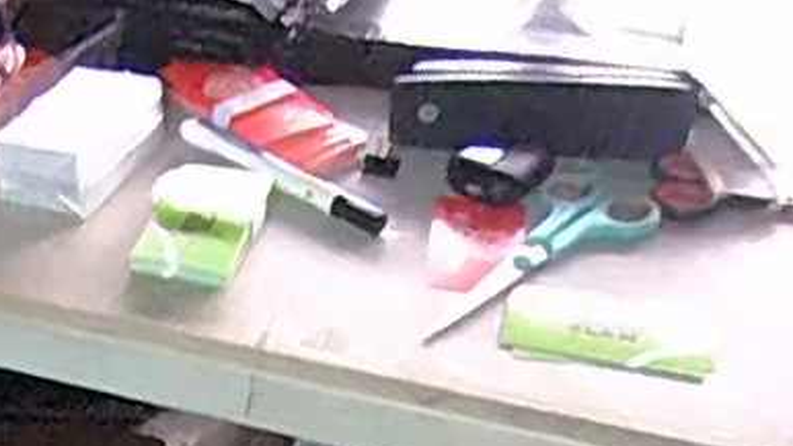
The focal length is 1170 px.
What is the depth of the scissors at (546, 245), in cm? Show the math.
Edges: (423, 338), (660, 223)
Real size across the line of sight ≈ 13.2 cm
Size in pixels = √((660 - 423)² + (338 - 223)²) = 263 px
Distance = focal length × real size / size in pixels = 1170 × 13.2 / 263 = 58.7 cm
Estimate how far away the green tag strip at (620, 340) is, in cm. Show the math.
Edges: (500, 319), (714, 355)
Real size across the line of sight ≈ 10.0 cm
Size in pixels = √((714 - 500)² + (355 - 319)²) = 217 px
Distance = focal length × real size / size in pixels = 1170 × 10.0 / 217 = 53.9 cm
